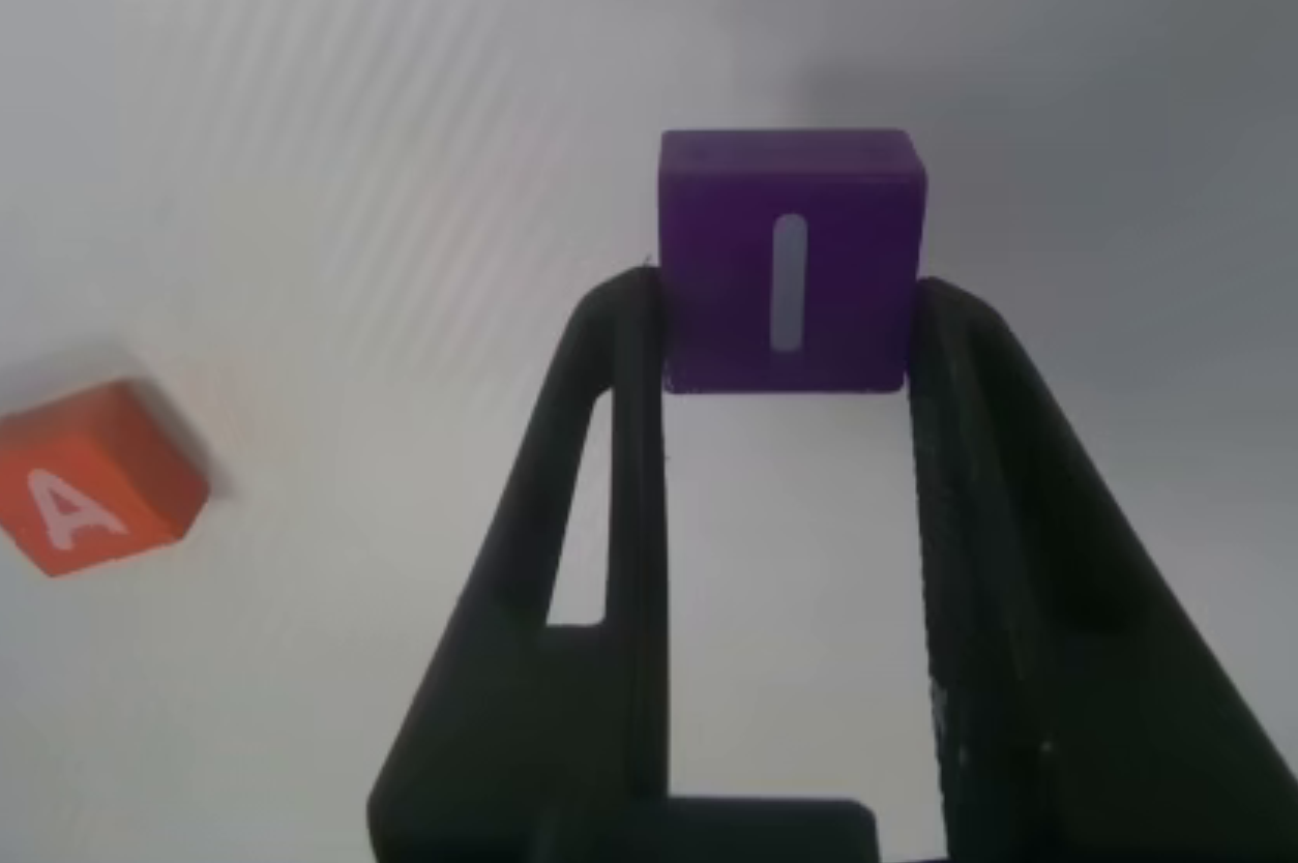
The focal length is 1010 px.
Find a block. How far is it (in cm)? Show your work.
Position in the image: (790, 206)
Edge pixels: (662, 262), (917, 262)
Apparent size = 917 - 662 = 255 px
Actual size ≈ 3.0 cm
Depth = focal length × actual size / apparent size = 1010 × 3.0 / 255 = 11.9 cm
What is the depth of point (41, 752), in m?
0.241
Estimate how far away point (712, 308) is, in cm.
12.2
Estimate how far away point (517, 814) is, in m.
0.067
